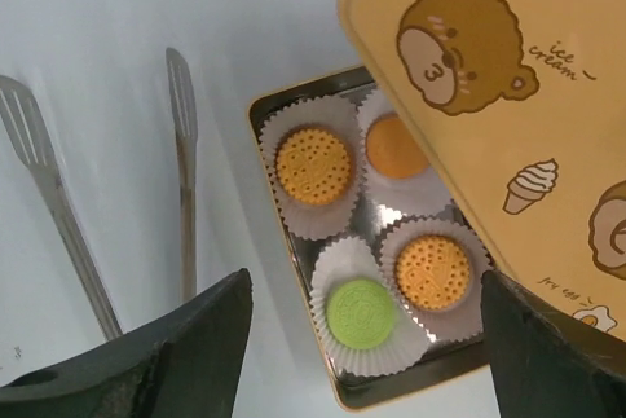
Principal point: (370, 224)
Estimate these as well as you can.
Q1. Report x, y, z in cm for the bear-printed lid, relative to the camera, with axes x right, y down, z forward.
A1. [5.7, -3.6, 15.1]

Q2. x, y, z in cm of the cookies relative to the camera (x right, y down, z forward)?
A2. [-3.6, -3.9, 32.3]

